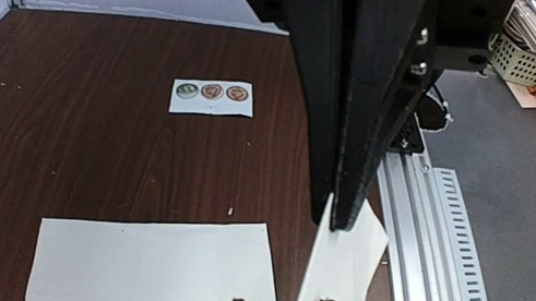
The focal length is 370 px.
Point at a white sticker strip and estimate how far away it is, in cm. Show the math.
Location: (203, 97)
Edges: (171, 95), (253, 100)
Apparent span = √((253 - 171)² + (100 - 95)²) = 82 px
Actual span ≈ 11.7 cm
Distance = focal length × actual span / apparent span = 370 × 11.7 / 82 = 52.8 cm
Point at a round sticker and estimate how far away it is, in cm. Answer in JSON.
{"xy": [238, 93], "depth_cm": 52.5}
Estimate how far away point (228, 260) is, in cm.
36.1
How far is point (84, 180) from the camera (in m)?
0.389
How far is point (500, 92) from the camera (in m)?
0.661
